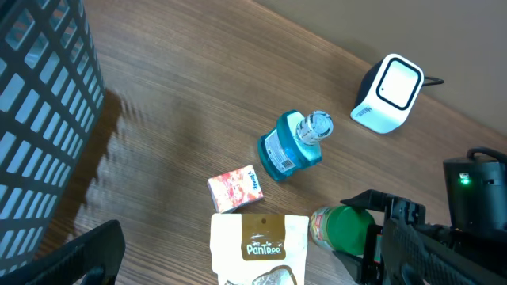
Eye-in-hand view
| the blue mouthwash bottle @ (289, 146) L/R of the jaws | right |
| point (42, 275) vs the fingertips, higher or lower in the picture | lower |
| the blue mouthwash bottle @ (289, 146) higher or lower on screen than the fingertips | higher |
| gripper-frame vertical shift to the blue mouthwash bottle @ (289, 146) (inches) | 3 down |
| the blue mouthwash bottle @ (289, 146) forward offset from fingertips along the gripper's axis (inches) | 9 |
